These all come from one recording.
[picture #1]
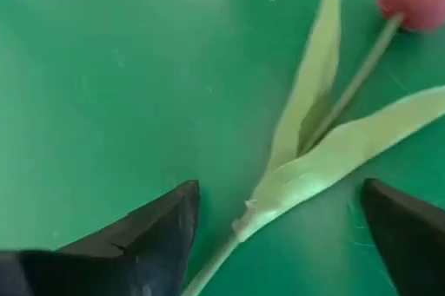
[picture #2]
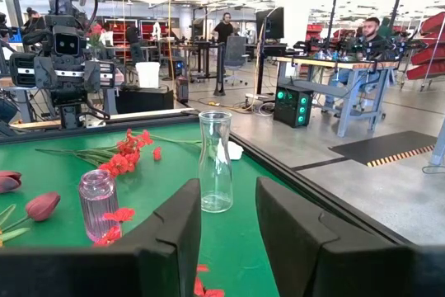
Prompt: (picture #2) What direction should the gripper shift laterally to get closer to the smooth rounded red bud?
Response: Left.

